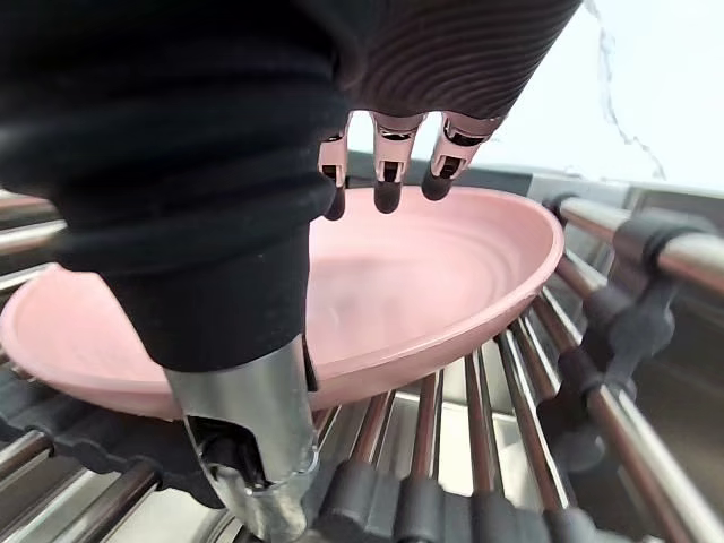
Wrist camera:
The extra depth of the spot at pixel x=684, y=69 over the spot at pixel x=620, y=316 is 225 mm.
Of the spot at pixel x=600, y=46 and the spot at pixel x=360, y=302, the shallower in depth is the spot at pixel x=360, y=302.
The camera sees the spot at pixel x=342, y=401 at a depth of 79 mm.
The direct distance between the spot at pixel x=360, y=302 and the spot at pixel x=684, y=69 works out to 389 mm.
